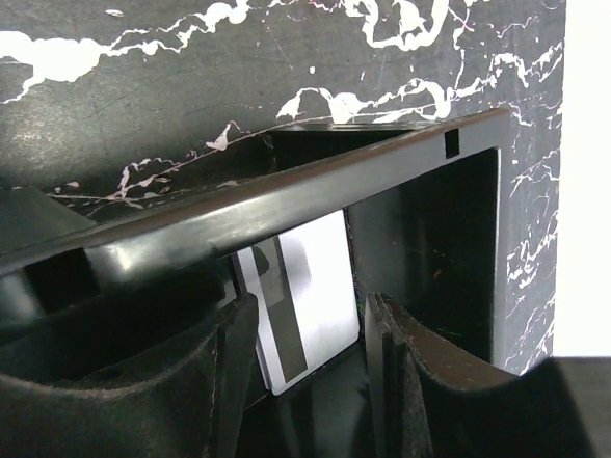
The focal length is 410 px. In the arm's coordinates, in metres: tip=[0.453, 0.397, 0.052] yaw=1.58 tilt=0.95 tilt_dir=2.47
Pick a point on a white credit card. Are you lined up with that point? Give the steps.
White credit card: pixel (298, 275)
Where the gripper would land if it went straight down: (274, 286)
Gap right in the picture ≈ 0.012 m
Gap up in the picture ≈ 0.003 m
Picture right, in the arm's axes = (cos(yaw), sin(yaw)) = (cos(1.58), sin(1.58)) = (-0.009, 1.000)
Picture up, in the arm's axes = (-sin(yaw), cos(yaw)) = (-1.000, -0.009)
Move = gap right × picture right + gap up × picture up = 0.012 × (-0.009, 1.000) + 0.003 × (-1.000, -0.009) = (-0.003, 0.012) m
New position = tip + move = (0.453, 0.397) + (-0.003, 0.012) = (0.450, 0.409) m
Distance to move = √((-0.003)² + 0.012²) = 0.012 m
Lined up (within 0.02 m)? 0.012 < 0.02, so yes
